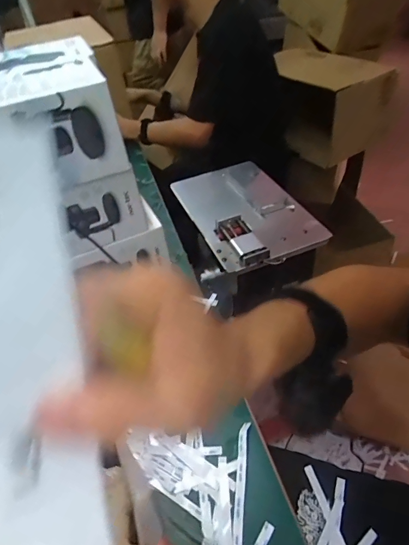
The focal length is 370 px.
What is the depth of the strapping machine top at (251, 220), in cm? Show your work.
Edges: (204, 277), (330, 231)
Actual size ≈ 28.8 cm
Size in the image = √((330 − 204)² + (277 − 231)²) = 134 px
Depth = focal length × actual size / size in the image = 370 × 28.8 / 134 = 79.5 cm
